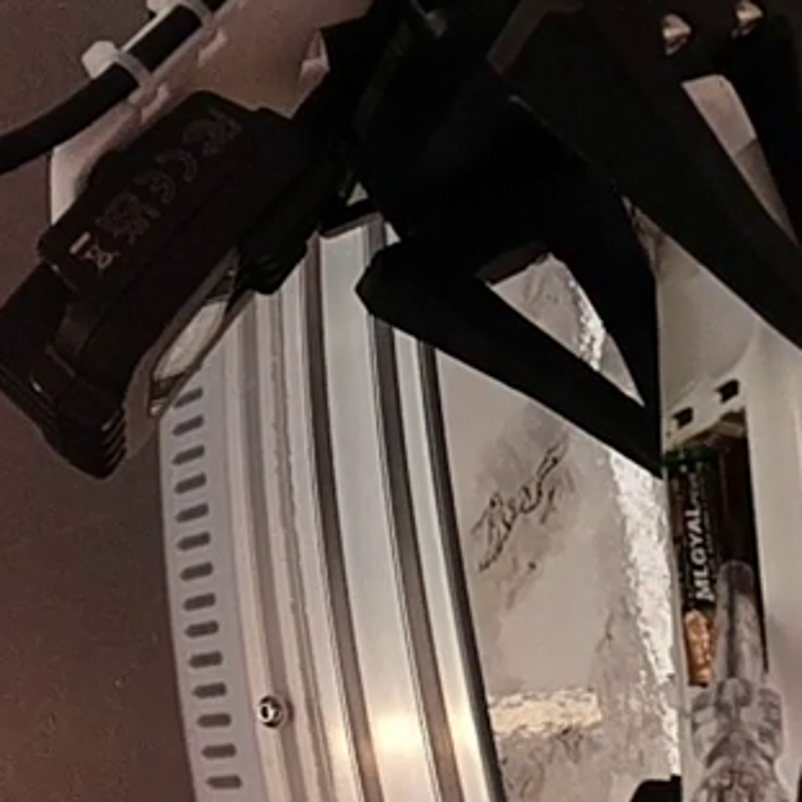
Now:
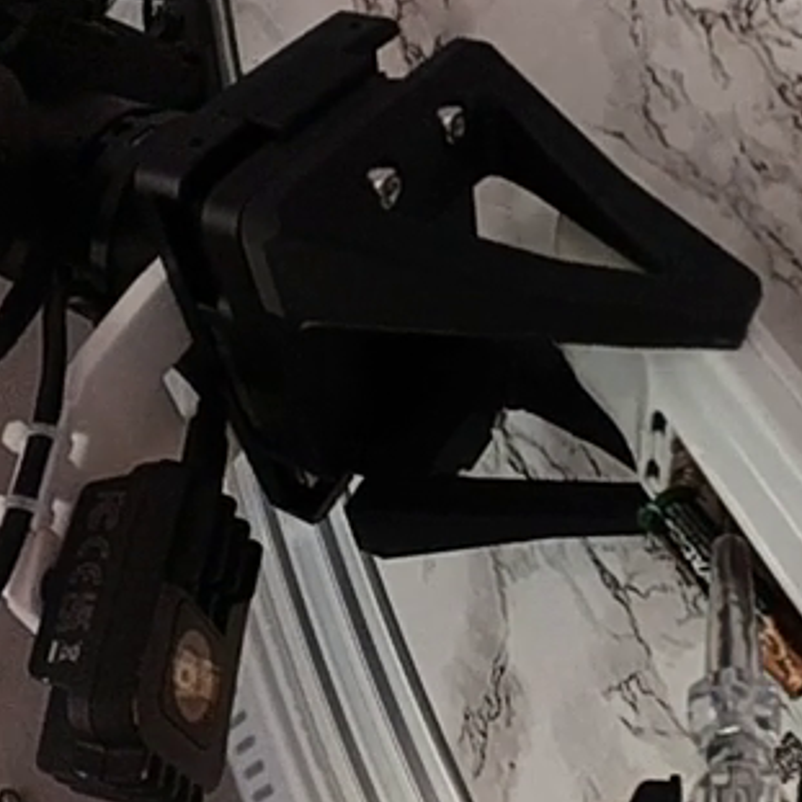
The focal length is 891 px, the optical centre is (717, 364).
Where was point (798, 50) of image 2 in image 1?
out of view
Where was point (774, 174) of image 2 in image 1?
out of view
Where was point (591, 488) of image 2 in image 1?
moved
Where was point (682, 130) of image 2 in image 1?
out of view
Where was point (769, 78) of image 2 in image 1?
out of view
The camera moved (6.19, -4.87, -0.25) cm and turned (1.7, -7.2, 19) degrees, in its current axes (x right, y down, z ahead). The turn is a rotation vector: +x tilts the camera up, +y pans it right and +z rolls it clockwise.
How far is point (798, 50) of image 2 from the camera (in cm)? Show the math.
In image 1: out of view, so can't triangulate
Depth ≈ 23.7 cm
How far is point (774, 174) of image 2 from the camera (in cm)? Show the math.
In image 1: out of view, so can't triangulate
Depth ≈ 23.4 cm
